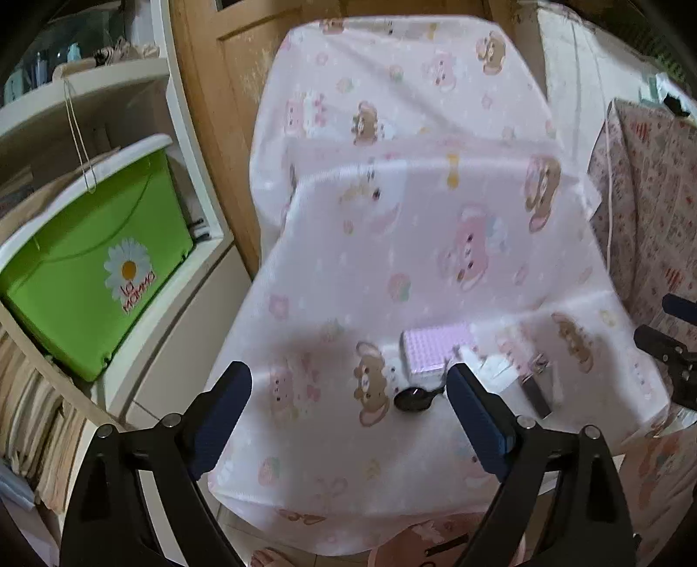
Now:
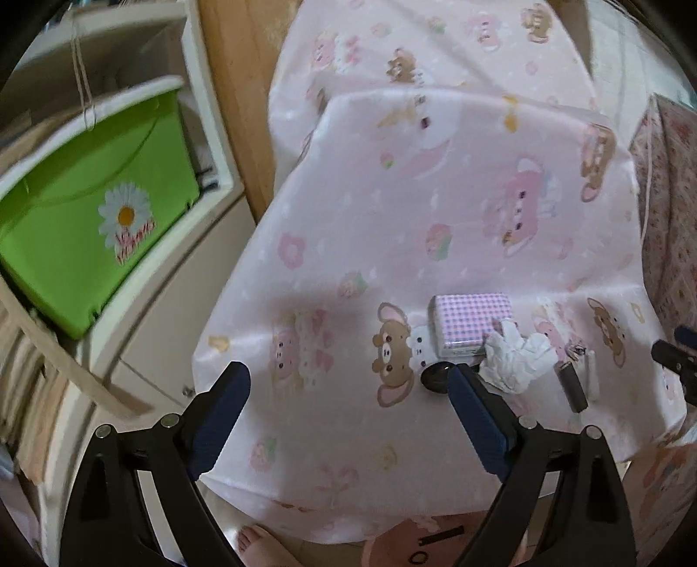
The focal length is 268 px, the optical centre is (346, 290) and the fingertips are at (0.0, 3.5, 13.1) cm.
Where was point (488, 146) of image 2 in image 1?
[433, 204]
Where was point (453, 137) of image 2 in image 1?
[402, 202]
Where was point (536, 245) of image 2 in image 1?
[490, 277]
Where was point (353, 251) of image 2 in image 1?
[329, 304]
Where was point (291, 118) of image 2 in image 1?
[269, 188]
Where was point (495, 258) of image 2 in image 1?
[453, 294]
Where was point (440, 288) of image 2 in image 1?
[407, 325]
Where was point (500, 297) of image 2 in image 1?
[461, 326]
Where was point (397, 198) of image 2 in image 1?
[360, 258]
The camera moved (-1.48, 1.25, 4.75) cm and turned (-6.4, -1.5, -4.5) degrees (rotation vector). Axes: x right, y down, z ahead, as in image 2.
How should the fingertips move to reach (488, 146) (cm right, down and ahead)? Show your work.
Same point in image 1: (433, 204)
Lens distortion: too large to triangulate
Depth by eye ≈ 14.8 cm
Right of the camera ≈ 9.8 cm
Down from the camera ≈ -10.0 cm
Offset = (right, down, depth) - fingertips = (9.8, -10.0, 14.8) - (0.0, 3.5, 13.1) = (9.8, -13.5, 1.7) cm
Between the fingers? no
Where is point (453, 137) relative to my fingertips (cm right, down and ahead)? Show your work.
Same point in image 1: (402, 202)
Lens distortion: too large to triangulate
Depth by eye ≈ 14.8 cm
Right of the camera ≈ 7.2 cm
Down from the camera ≈ -10.3 cm
Offset = (right, down, depth) - fingertips = (7.2, -10.3, 14.8) - (0.0, 3.5, 13.1) = (7.2, -13.8, 1.7) cm
Between the fingers? no
